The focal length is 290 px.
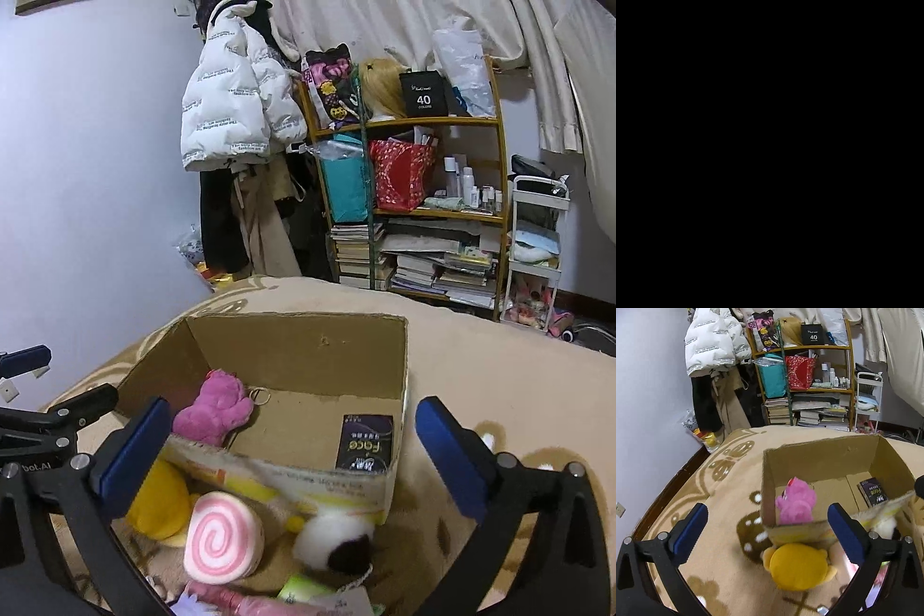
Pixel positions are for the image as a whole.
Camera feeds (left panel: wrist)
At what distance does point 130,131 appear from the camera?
936 millimetres

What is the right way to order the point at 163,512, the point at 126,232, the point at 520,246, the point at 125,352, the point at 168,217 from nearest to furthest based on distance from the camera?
the point at 163,512
the point at 125,352
the point at 520,246
the point at 126,232
the point at 168,217

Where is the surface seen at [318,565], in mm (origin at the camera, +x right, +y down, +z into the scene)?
(10, 186, 151)

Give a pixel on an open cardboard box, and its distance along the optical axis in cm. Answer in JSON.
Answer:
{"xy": [308, 351], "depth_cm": 28.6}

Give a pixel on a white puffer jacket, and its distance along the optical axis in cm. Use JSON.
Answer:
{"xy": [228, 104], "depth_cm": 74.3}

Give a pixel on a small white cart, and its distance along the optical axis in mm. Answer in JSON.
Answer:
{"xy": [536, 247], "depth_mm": 712}

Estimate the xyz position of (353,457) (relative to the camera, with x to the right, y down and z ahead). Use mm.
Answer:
(40, 127, 225)

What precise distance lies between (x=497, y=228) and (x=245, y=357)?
0.942 meters

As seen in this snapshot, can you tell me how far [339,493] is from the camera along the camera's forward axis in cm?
15.3

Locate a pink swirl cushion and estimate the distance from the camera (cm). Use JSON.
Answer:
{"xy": [221, 536], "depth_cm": 15.9}

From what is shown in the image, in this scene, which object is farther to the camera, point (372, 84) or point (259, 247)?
point (259, 247)

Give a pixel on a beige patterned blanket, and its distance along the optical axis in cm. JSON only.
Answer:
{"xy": [507, 370], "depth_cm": 29.8}

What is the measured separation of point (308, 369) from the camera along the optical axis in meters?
0.301

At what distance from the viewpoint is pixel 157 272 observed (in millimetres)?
1202

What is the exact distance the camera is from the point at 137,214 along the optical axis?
107.0cm

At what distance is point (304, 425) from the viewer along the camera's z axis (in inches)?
11.49

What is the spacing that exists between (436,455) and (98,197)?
133.8cm

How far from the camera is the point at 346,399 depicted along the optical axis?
307 mm

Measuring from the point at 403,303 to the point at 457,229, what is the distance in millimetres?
655

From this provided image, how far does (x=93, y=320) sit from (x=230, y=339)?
3.569ft

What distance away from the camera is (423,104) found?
720mm

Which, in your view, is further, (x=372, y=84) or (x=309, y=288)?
(x=372, y=84)

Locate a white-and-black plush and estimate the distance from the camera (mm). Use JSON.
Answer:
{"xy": [334, 540], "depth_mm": 159}
